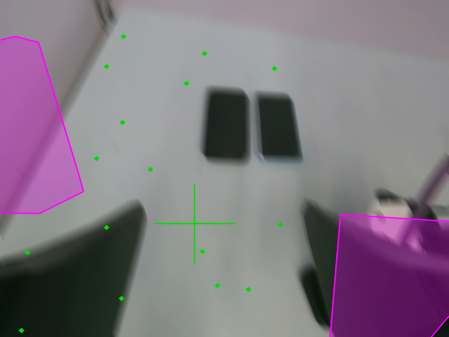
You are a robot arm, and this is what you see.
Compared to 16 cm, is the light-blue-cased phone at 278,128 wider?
No.
